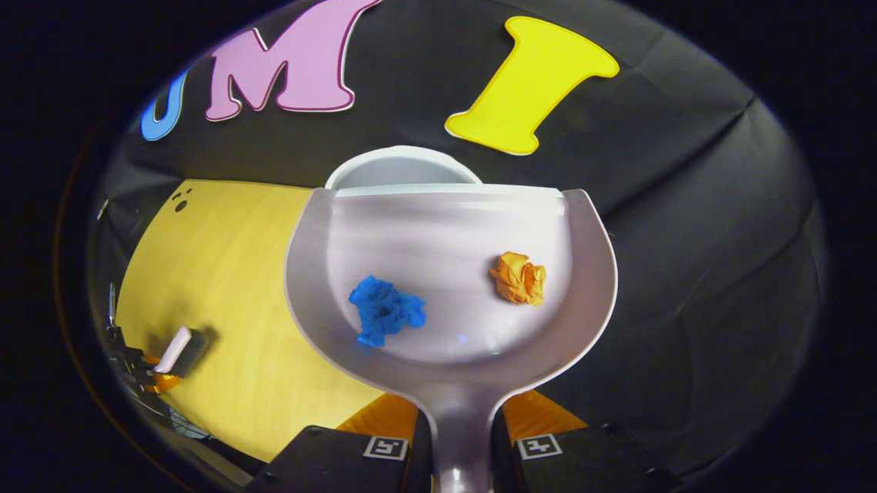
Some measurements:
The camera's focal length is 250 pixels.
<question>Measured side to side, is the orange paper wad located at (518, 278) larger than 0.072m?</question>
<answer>no</answer>
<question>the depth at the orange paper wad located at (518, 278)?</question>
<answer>0.163m</answer>
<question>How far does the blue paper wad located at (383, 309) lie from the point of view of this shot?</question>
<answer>0.159m</answer>
